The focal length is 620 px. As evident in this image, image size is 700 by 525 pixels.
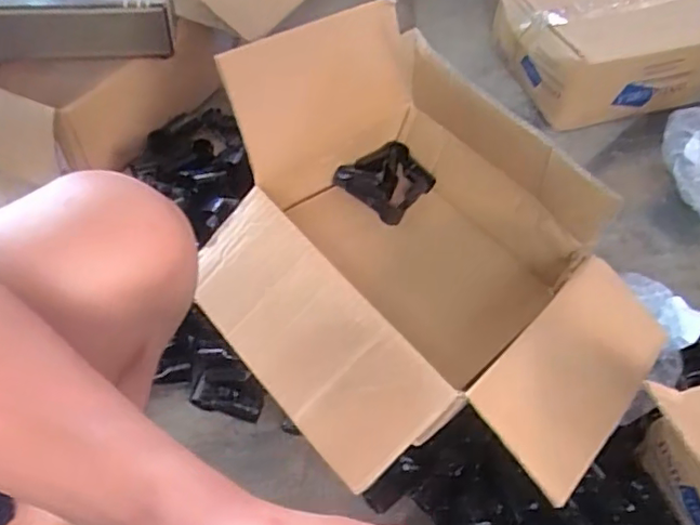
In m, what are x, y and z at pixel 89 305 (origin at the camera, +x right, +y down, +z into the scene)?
(-0.158, 0.026, 0.380)

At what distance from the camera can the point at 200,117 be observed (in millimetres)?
985

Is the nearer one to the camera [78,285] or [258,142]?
[78,285]

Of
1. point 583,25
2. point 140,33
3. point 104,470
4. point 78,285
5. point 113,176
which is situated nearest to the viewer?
point 104,470

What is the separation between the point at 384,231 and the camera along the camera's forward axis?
2.665ft

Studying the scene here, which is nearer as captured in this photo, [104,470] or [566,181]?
[104,470]

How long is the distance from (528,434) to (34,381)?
45.5cm

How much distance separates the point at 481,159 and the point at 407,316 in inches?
8.67

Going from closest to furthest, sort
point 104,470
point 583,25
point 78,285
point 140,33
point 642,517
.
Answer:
point 104,470 < point 78,285 < point 642,517 < point 140,33 < point 583,25

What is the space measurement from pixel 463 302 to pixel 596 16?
0.595 meters

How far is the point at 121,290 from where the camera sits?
386 millimetres

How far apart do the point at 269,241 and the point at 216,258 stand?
0.218 ft

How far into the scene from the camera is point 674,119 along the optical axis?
3.451ft

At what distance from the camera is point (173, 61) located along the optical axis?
3.006 feet

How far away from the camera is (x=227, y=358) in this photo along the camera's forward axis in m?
0.737

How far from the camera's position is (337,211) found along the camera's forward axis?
0.808 meters

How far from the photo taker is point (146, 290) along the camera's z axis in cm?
39.7

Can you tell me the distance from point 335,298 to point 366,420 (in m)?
0.122

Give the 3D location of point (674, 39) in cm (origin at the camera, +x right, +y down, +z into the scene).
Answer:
(54.4, -37.3, 104.1)

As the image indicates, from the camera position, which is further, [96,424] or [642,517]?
[642,517]

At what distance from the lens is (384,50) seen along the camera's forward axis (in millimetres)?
803

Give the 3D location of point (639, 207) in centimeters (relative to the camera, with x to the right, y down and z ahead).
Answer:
(46.8, -8.9, 100.6)

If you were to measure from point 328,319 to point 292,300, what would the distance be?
0.140 ft
